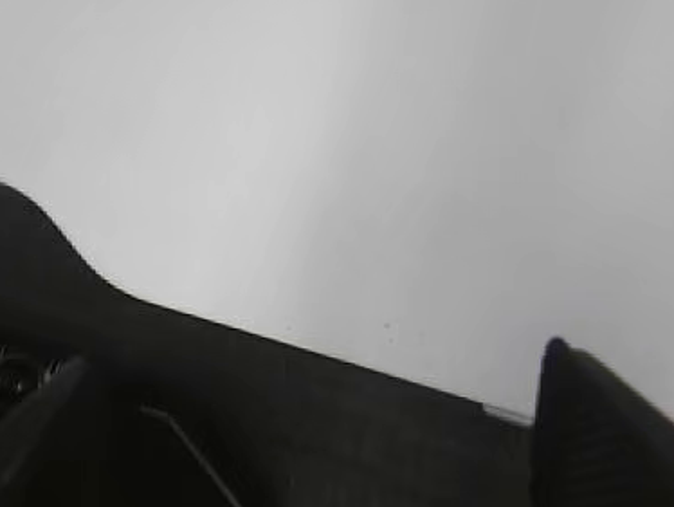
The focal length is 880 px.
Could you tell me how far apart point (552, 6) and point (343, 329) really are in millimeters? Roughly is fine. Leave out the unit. 133
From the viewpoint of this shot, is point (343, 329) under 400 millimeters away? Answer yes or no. Yes.
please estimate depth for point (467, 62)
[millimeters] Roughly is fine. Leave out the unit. 304
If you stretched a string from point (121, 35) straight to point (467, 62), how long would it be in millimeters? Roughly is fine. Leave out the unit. 121
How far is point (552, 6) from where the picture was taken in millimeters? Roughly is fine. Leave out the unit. 305
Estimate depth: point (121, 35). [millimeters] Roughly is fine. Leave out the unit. 306
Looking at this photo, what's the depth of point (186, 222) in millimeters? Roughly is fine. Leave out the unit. 299
